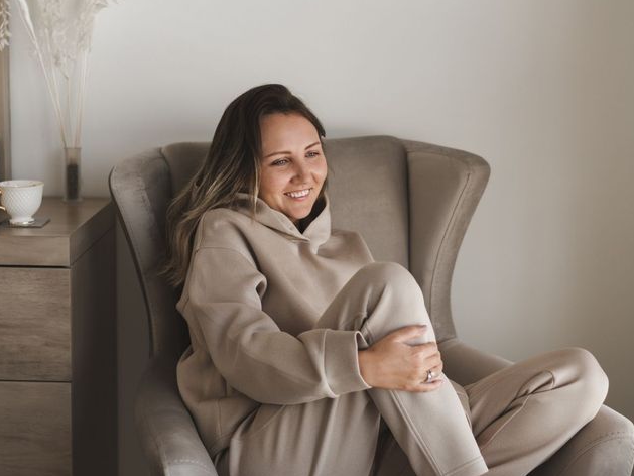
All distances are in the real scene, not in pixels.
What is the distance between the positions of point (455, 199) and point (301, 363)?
657mm

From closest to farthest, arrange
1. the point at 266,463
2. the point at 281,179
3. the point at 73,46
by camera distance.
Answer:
the point at 266,463, the point at 281,179, the point at 73,46

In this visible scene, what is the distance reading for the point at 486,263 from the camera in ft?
7.95

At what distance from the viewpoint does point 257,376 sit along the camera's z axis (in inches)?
61.4

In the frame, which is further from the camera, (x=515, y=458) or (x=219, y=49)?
(x=219, y=49)

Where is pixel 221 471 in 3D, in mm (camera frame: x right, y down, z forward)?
(-159, 388, 1594)

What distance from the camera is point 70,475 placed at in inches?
75.5

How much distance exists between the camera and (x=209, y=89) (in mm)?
2286

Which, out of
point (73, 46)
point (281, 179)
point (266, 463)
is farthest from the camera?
point (73, 46)

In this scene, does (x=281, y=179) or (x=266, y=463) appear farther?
(x=281, y=179)

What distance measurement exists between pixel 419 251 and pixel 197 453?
2.61 ft

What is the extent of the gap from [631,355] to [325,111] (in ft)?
3.35

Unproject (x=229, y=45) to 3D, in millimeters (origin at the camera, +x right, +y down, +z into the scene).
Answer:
(-208, -455, 2268)

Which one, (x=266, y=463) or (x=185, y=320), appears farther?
(x=185, y=320)

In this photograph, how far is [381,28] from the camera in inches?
89.8

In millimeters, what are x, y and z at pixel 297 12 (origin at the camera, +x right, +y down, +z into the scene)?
(-45, -531, 2260)

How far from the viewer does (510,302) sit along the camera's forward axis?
2.45 metres

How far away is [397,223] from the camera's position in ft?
6.87

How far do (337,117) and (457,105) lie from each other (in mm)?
295

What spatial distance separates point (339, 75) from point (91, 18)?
0.59 meters

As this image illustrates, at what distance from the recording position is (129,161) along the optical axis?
1902 millimetres

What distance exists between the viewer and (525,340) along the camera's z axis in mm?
2474

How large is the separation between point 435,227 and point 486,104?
444mm
